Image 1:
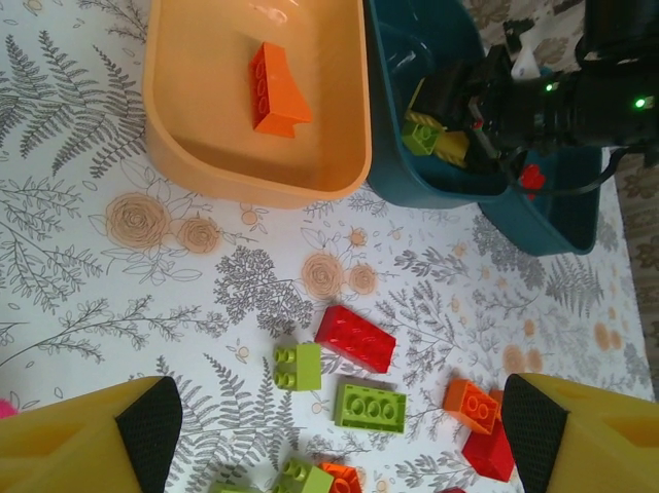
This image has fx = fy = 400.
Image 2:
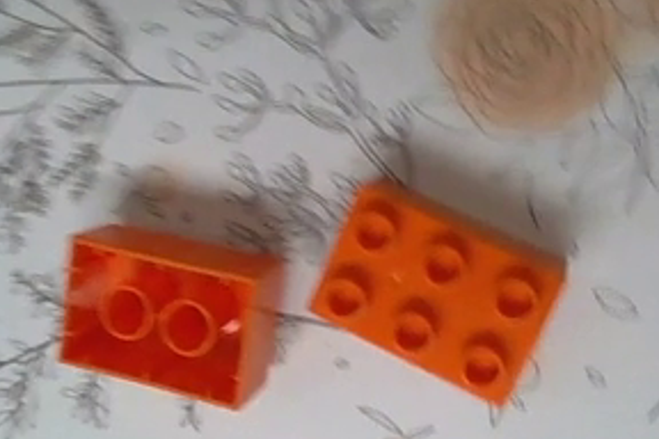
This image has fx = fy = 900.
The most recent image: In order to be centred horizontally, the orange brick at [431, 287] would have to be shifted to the left.
